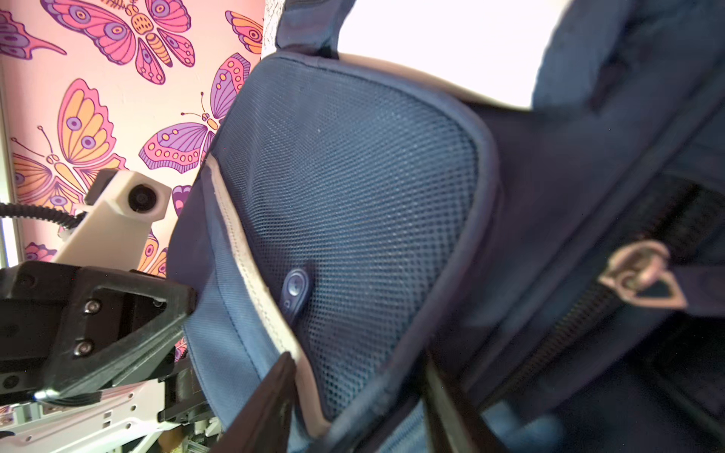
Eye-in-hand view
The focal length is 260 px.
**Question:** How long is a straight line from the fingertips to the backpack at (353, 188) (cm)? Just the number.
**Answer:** 6.3

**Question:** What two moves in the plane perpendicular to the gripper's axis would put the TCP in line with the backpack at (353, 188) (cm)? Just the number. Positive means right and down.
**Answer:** [-0.2, -5.4]

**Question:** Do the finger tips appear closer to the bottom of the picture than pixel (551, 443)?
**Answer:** no

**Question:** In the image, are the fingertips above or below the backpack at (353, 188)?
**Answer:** below

